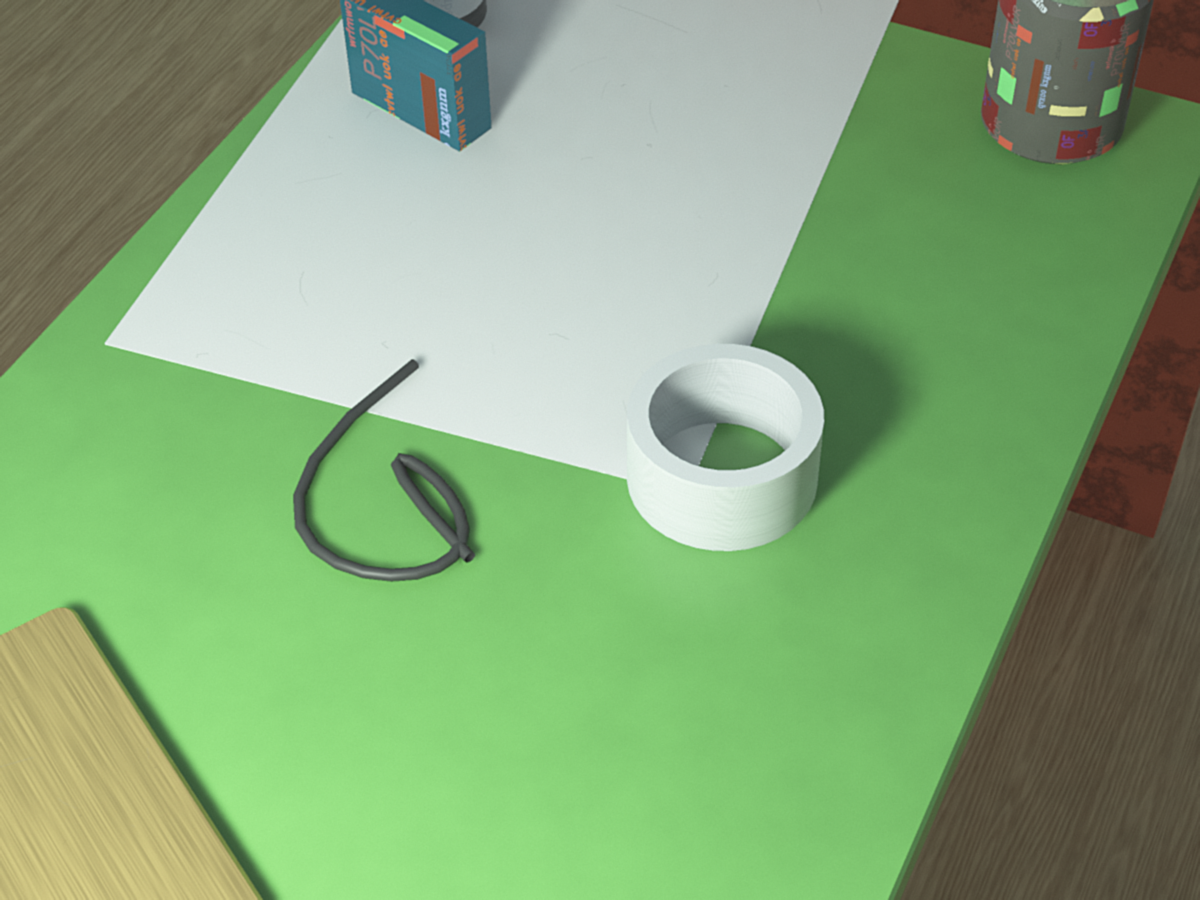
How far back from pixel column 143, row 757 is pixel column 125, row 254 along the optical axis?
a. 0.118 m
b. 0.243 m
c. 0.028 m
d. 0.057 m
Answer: b
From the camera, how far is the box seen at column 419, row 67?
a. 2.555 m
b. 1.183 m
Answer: b
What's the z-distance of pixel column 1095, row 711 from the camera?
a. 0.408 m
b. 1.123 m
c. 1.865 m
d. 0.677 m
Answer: c
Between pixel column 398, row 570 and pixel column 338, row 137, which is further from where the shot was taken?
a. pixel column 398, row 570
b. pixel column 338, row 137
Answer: b
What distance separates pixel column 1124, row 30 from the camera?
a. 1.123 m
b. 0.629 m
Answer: a
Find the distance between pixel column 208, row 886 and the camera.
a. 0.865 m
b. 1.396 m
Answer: a
